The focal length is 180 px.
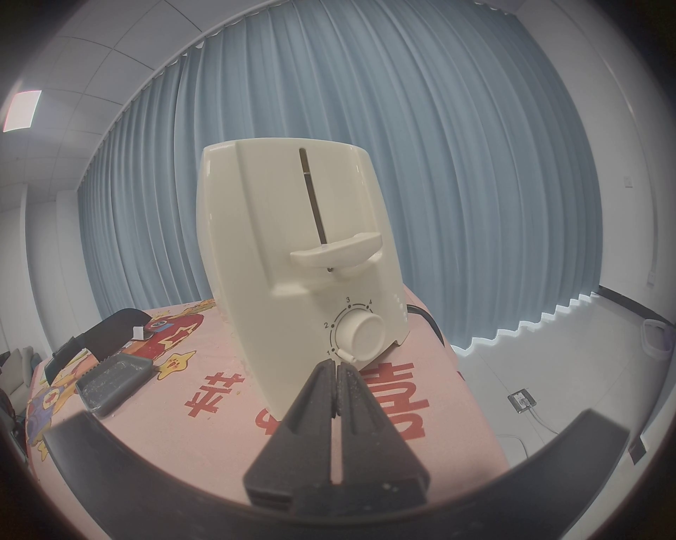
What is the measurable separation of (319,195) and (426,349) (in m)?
0.136

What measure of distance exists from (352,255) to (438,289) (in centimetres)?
100.7

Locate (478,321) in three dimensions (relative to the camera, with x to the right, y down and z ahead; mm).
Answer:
(880, 327, 947)

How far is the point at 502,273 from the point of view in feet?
2.774

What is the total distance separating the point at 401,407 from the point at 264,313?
9.2cm

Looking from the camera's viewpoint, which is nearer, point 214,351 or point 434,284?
point 214,351

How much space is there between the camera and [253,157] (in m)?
0.078

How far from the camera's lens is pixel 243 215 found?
3.01 inches

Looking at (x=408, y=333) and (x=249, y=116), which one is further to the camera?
(x=249, y=116)

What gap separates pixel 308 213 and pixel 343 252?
0.035 m

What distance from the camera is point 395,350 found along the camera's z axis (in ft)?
0.450

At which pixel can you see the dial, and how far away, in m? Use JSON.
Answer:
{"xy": [359, 336], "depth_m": 0.094}

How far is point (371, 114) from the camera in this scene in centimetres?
73.5

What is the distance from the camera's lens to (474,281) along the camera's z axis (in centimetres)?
88.5

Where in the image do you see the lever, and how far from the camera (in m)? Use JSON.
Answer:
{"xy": [336, 250], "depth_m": 0.079}

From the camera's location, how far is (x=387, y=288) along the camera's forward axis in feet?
0.411

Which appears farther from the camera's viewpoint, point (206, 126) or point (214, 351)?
point (206, 126)

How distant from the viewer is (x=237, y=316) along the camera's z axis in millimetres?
79

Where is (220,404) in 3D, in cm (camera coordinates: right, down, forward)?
(-9.0, 10.3, 10.5)
